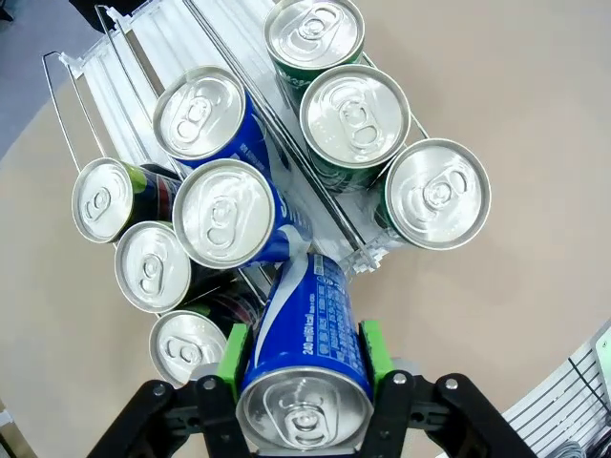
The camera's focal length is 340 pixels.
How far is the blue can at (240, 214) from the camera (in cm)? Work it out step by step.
Actual span ≈ 4.9 cm
Opposite edges: (233, 159), (247, 264)
Apparent span = sqrt((247 - 233)^2 + (264 - 159)^2) = 106 px
Depth = focal length * actual span / apparent span = 340 * 4.9 / 106 = 15.7 cm
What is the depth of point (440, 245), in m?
0.151
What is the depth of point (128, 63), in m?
0.307
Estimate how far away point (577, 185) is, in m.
0.274
